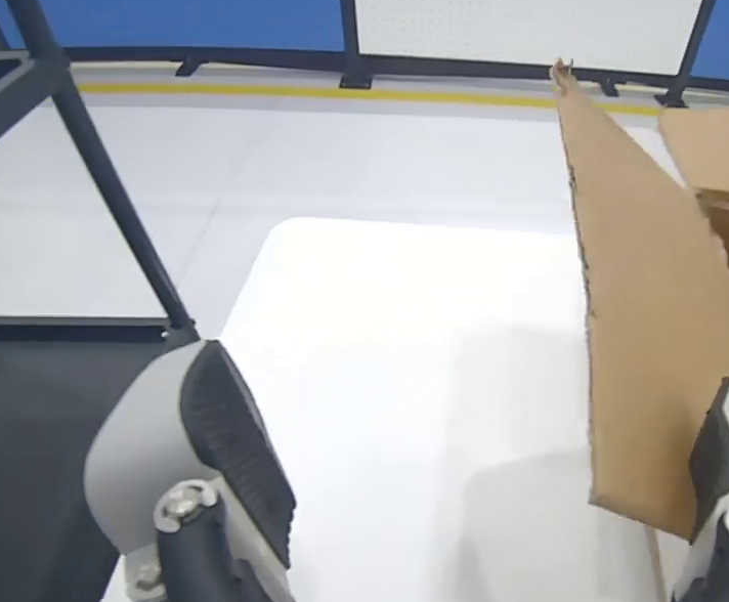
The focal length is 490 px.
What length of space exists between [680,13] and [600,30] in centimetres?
33.6

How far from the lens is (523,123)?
200.4 cm

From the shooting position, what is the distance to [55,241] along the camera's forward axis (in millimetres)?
1610

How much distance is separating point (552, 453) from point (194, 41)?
2.428m

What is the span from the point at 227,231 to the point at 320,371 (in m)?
1.285

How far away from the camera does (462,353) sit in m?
0.401

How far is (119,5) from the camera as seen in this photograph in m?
2.230

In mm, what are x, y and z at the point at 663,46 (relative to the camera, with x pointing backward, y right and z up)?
(-1988, 1281, 1126)

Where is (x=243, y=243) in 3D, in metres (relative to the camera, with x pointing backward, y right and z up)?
(-1.561, -0.347, 0.166)

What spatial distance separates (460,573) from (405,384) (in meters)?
0.148

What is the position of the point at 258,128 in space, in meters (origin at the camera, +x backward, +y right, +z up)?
(-2.063, -0.395, 0.657)

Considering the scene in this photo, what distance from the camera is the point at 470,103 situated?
213.1cm

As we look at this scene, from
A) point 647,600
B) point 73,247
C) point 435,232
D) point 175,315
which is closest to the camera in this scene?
point 647,600

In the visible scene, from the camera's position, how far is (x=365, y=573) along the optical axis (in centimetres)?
28.5

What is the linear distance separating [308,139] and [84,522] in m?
1.652

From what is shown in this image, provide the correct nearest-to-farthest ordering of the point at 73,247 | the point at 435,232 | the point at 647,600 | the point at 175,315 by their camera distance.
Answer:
1. the point at 647,600
2. the point at 435,232
3. the point at 175,315
4. the point at 73,247

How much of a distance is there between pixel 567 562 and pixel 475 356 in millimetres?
175

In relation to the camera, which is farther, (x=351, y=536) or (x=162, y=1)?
(x=162, y=1)

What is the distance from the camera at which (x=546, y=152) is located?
6.012 ft

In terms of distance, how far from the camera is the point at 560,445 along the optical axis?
0.330 meters

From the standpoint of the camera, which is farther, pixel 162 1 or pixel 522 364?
pixel 162 1

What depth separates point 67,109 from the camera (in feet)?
1.732

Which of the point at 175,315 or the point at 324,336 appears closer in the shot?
the point at 324,336
